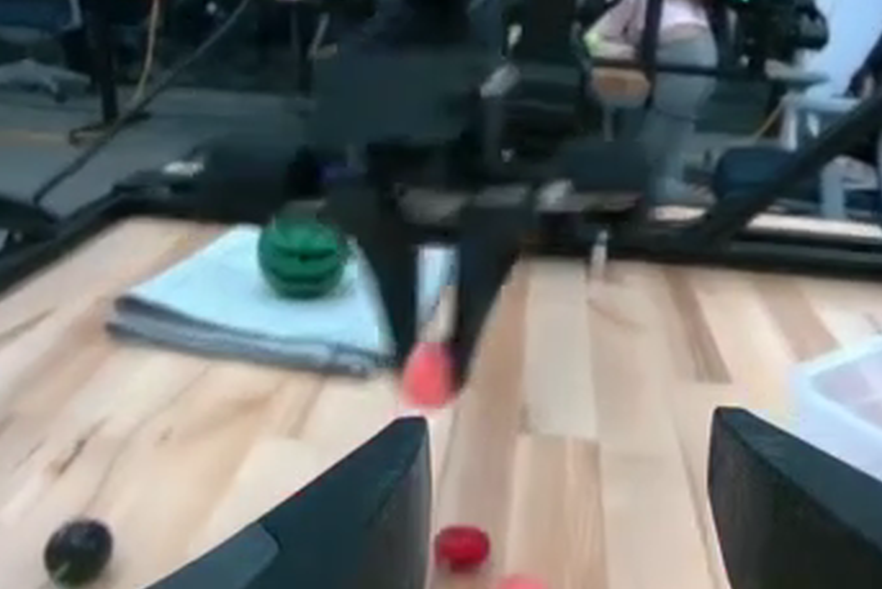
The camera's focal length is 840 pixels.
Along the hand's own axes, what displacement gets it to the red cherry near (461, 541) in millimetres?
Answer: 22 mm to the left / 153 mm down / 192 mm forward
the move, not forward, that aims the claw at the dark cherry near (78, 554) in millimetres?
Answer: 167 mm to the left / 141 mm down
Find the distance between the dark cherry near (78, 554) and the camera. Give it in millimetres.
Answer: 314 mm
